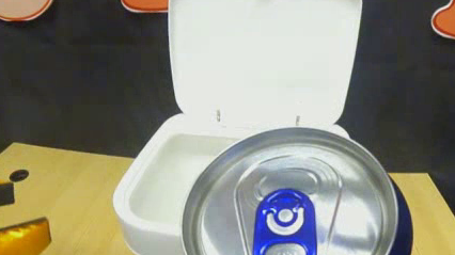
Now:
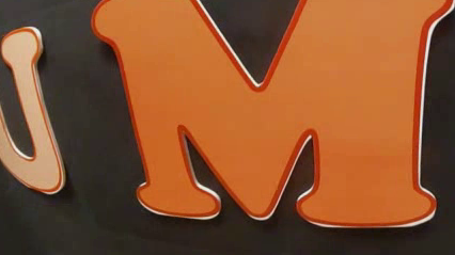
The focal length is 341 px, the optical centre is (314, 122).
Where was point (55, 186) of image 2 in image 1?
[40, 8]
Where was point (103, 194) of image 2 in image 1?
[85, 6]
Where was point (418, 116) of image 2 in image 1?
out of view
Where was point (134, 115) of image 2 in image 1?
out of view
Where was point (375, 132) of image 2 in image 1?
out of view
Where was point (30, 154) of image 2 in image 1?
out of view
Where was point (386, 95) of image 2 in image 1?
out of view
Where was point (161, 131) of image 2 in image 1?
out of view
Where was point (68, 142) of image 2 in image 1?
out of view
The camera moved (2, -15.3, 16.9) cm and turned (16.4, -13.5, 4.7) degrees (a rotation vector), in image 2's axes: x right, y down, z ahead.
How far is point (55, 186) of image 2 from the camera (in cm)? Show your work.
Same point in image 1: (40, 8)
Lens distortion: too large to triangulate
Estimated depth ≈ 39.3 cm
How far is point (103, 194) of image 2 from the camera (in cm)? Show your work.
Same point in image 1: (85, 6)
Lens distortion: too large to triangulate
Estimated depth ≈ 38.3 cm
